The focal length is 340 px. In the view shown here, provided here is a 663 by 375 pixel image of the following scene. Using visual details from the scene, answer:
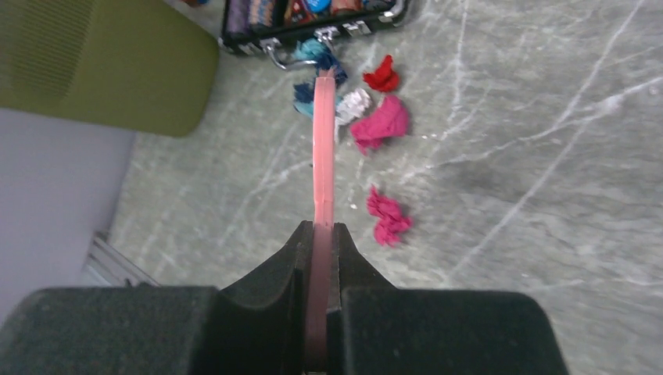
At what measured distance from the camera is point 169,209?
0.610 meters

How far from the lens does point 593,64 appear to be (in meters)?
0.324

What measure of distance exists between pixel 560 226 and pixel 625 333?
0.101 m

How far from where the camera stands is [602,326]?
30.1 centimetres

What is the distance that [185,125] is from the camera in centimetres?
58.1

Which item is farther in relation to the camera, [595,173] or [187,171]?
[187,171]

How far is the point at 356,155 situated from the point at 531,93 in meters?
0.205

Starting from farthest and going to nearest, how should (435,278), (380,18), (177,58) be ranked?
1. (177,58)
2. (380,18)
3. (435,278)

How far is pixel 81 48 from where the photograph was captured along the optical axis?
408 mm

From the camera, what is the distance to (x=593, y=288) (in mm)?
307

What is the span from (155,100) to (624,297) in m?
0.618

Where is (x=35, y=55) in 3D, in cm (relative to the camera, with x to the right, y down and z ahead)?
(-34.4, -14.8, 38.3)

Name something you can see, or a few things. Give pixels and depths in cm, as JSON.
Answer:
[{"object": "magenta wad", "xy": [388, 219], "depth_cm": 38.9}, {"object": "pink wad", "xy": [379, 125], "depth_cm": 39.4}, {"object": "brush", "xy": [324, 148], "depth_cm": 15.7}]

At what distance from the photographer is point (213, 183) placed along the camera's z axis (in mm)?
562

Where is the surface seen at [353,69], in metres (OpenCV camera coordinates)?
(0.022, -0.156, 0.453)

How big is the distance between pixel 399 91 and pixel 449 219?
0.166 m

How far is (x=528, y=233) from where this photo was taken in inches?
13.23

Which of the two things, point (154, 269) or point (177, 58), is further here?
point (154, 269)
